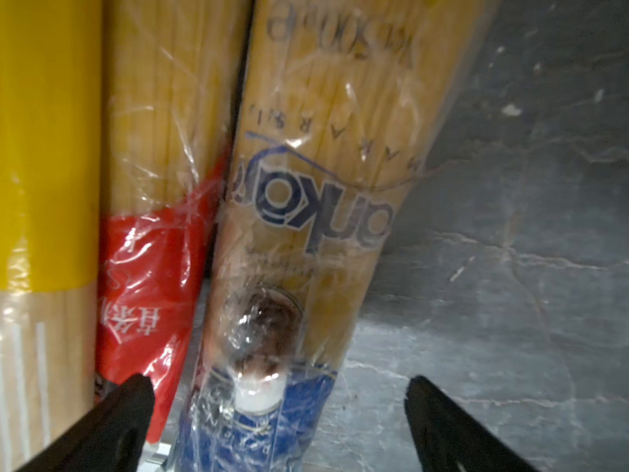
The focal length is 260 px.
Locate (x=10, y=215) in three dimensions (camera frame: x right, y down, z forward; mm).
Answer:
(-82, -5, 61)

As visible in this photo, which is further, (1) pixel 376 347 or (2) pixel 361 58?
(1) pixel 376 347

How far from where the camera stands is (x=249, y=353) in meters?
0.100

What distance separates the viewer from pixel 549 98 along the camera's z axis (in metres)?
0.105

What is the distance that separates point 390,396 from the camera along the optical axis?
0.475ft

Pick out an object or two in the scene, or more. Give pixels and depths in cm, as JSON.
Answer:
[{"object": "blue-ended bag", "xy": [310, 163], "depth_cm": 8.0}]

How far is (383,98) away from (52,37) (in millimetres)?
85

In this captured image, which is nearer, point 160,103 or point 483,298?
point 160,103

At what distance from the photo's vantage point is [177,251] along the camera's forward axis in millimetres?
91

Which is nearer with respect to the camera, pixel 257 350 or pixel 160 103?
pixel 160 103

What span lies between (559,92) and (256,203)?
11.2 centimetres

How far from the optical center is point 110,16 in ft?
0.212

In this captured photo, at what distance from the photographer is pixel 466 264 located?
12.3cm

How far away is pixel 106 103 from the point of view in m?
0.070

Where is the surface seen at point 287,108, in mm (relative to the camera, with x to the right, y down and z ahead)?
(-9, -35, 77)

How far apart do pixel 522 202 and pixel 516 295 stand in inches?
1.52

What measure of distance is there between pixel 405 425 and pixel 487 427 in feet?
0.130

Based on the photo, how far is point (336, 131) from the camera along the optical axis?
0.078 m
